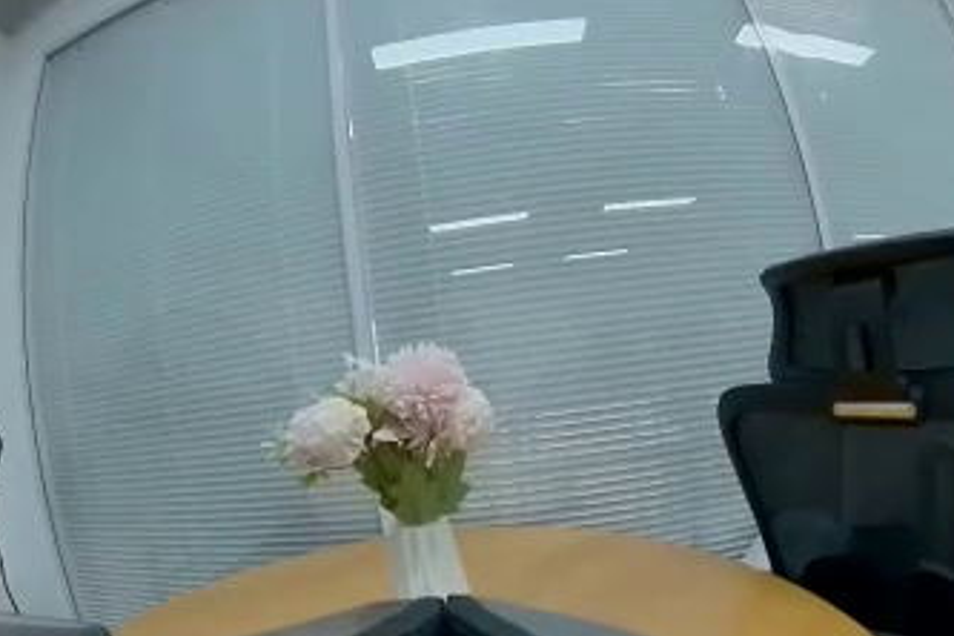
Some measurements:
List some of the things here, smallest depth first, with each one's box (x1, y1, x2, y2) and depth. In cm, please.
pink flower bouquet: [272, 344, 493, 527], 28.2 cm
white flower vase: [387, 519, 467, 599], 31.9 cm

